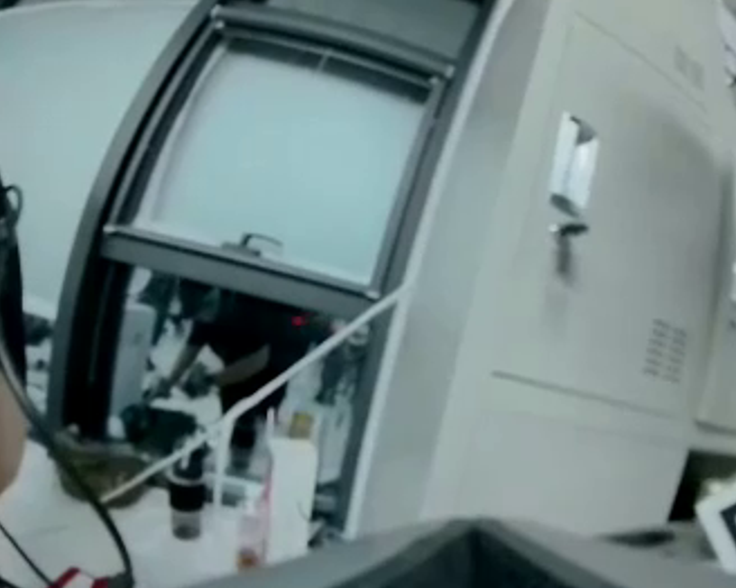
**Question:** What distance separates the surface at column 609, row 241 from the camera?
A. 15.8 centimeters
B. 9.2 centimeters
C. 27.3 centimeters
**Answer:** C

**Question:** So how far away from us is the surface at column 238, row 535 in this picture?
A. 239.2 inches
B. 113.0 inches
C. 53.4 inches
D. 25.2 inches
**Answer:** D

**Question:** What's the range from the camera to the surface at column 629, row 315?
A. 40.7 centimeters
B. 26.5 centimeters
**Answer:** B

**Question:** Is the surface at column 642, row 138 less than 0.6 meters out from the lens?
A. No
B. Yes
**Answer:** B

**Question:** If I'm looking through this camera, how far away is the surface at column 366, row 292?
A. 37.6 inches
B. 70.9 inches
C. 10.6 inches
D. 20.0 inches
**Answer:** A

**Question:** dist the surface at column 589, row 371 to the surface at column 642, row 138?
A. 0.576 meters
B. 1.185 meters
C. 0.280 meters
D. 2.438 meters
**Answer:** C

